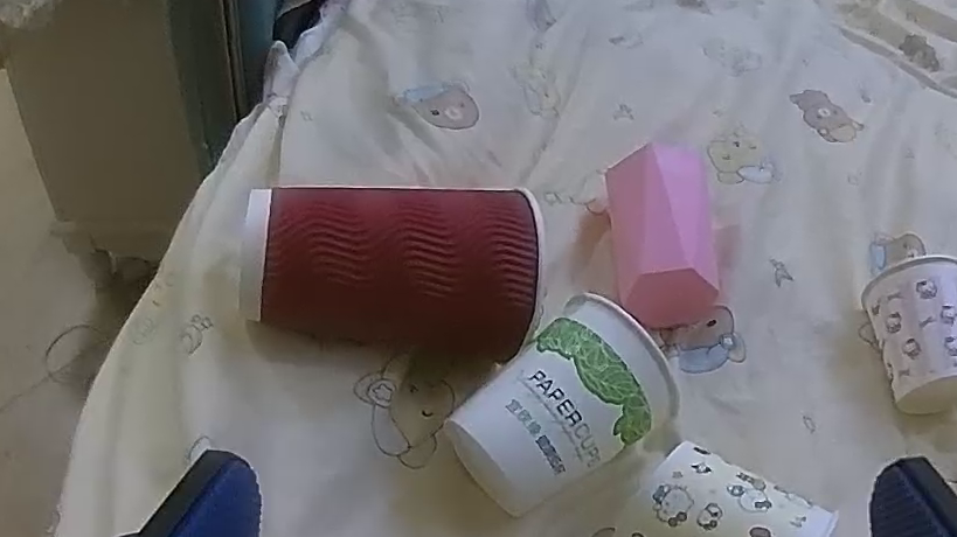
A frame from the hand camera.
If I poke the right side of the patterned cup at pixel x=919, y=308, as seen in the image, does it move closer to the red ribbed cup at pixel x=360, y=266?
yes
If I'm facing the camera, should I look to my left or right of the red ribbed cup at pixel x=360, y=266 to find the patterned cup at pixel x=919, y=308?
left
